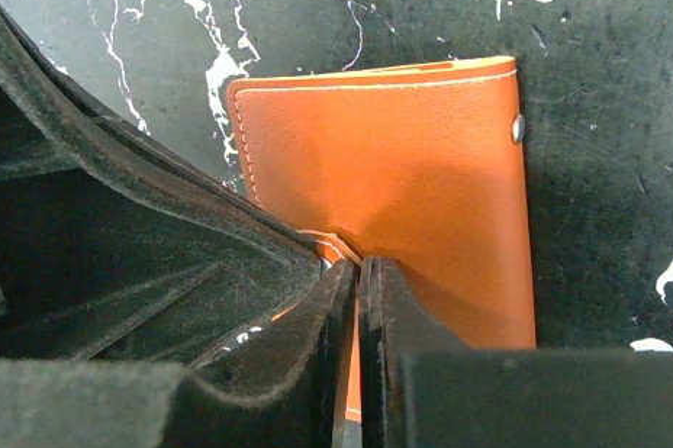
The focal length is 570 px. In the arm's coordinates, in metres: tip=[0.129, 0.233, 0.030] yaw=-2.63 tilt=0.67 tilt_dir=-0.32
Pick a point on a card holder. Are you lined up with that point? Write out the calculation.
Card holder: pixel (402, 186)
Going straight down, the gripper lands at: (358, 268)
Offset right in the picture ≈ 0.010 m
Offset up in the picture ≈ 0.024 m
Picture right, in the arm's axes = (cos(yaw), sin(yaw)) = (cos(-2.63), sin(-2.63)) = (-0.872, -0.490)
Picture up, in the arm's axes = (-sin(yaw), cos(yaw)) = (0.490, -0.872)
Move = offset right × picture right + offset up × picture up = 0.010 × (-0.872, -0.490) + 0.024 × (0.490, -0.872) = (0.003, -0.026) m
Goal = tip + move = (0.129, 0.233) + (0.003, -0.026) = (0.132, 0.207) m
Distance to move = √(0.003² + (-0.026)²) = 0.026 m
Lined up (within 0.02 m)? 0.026 ≥ 0.02, so no
